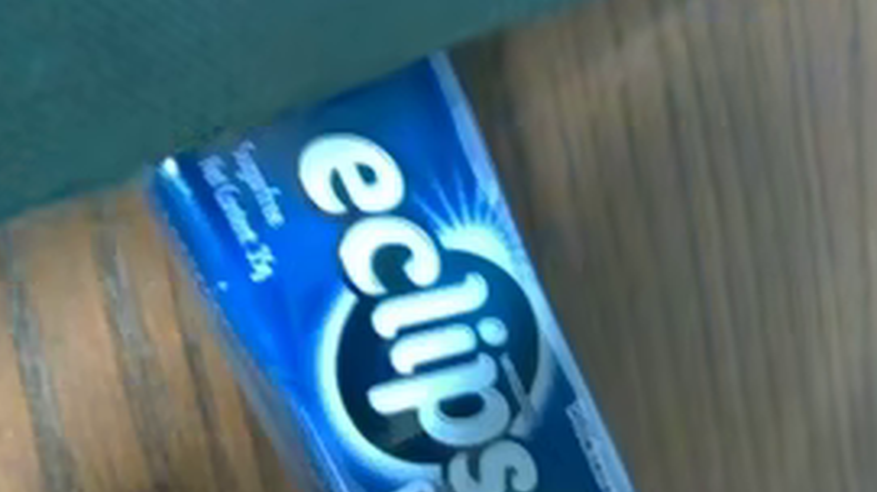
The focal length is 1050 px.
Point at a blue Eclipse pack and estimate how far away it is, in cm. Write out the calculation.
Location: (338, 212)
Edges: (277, 437), (548, 306)
Span in the image = sqrt((548 - 277)^2 + (437 - 306)^2) = 301 px
Physical span: about 3.8 cm
Depth = focal length * physical span / span in the image = 1050 * 3.8 / 301 = 13.3 cm
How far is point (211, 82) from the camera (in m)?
0.08
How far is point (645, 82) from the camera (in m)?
0.17
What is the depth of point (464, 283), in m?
0.13
